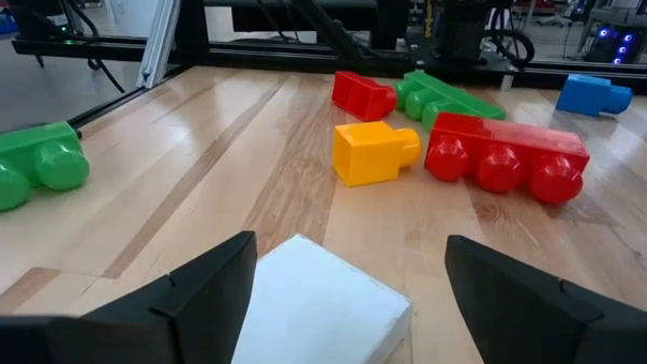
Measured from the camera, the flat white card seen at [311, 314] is 12.3 centimeters away.
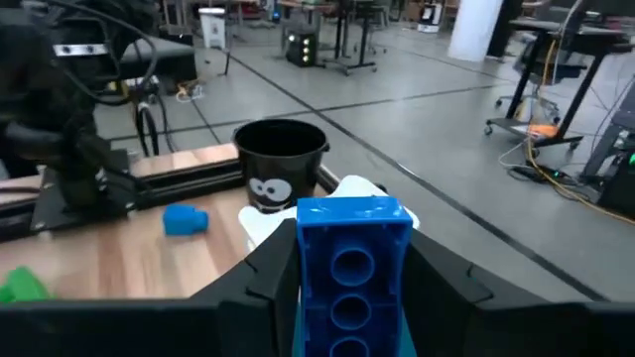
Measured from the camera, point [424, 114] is 353.8 centimeters away.
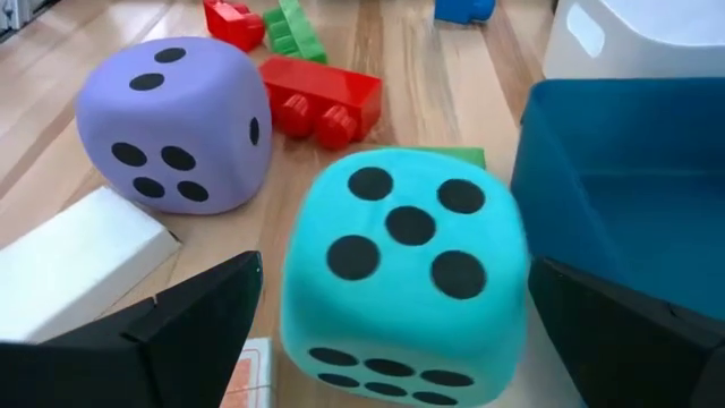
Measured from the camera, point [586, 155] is 23.7 centimeters away.
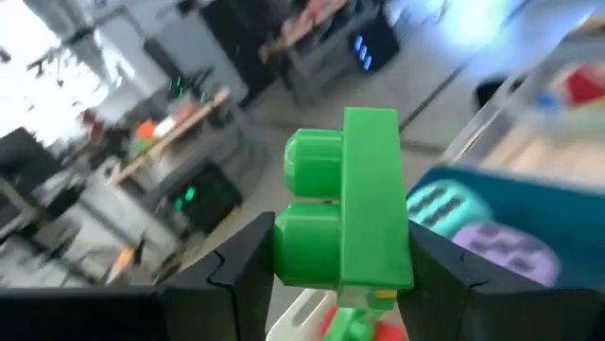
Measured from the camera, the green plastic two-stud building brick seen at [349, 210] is 8.7 centimeters away.
